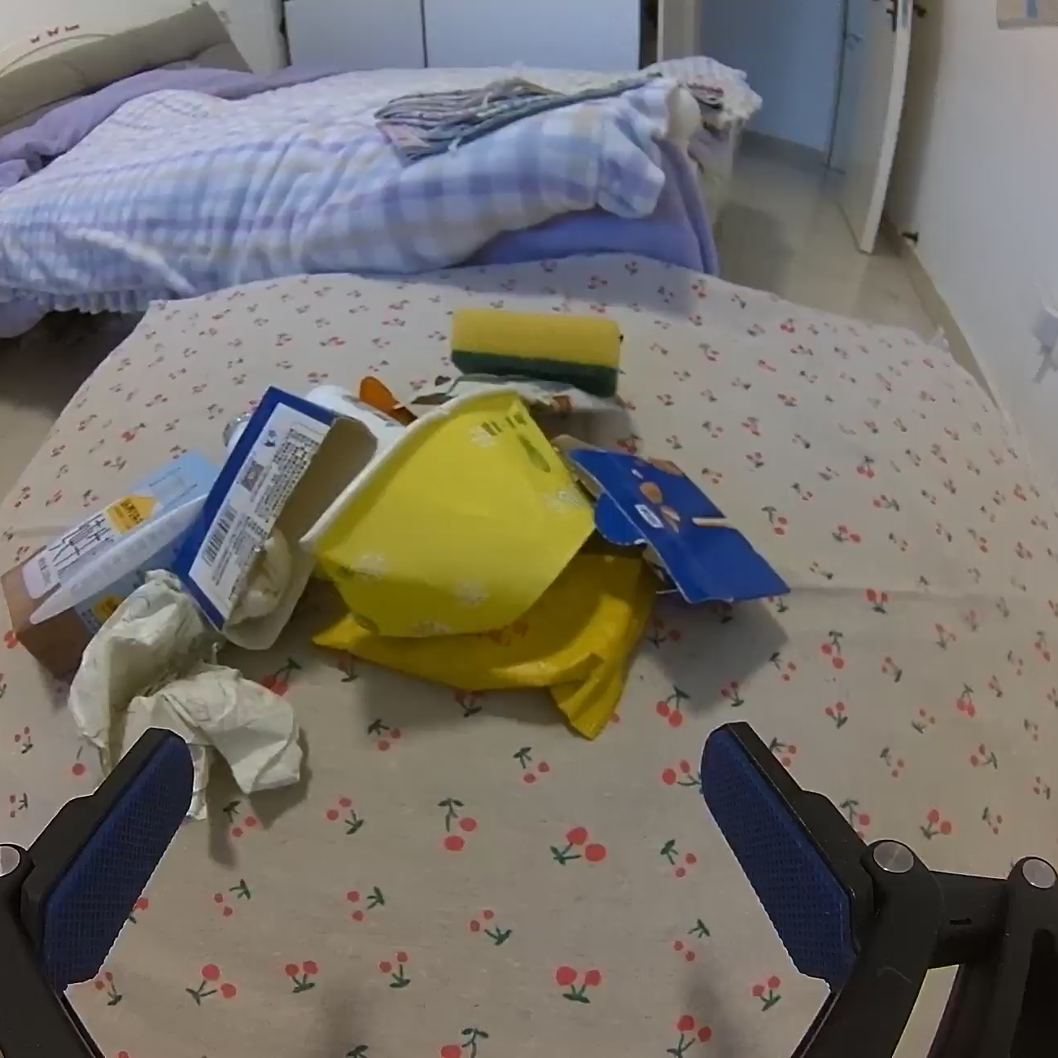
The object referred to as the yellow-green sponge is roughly 0.087m long.
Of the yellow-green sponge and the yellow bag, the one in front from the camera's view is the yellow bag.
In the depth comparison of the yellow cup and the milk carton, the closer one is the yellow cup.
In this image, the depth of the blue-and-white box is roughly 0.212m.
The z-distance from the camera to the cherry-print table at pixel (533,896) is 0.168m.
